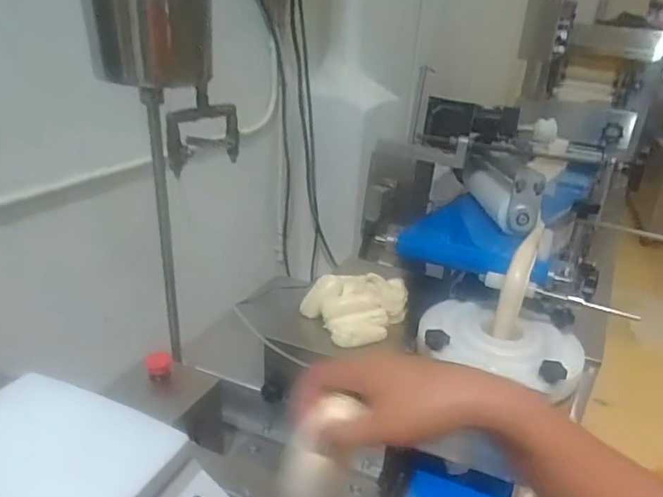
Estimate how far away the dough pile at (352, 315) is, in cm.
94.3
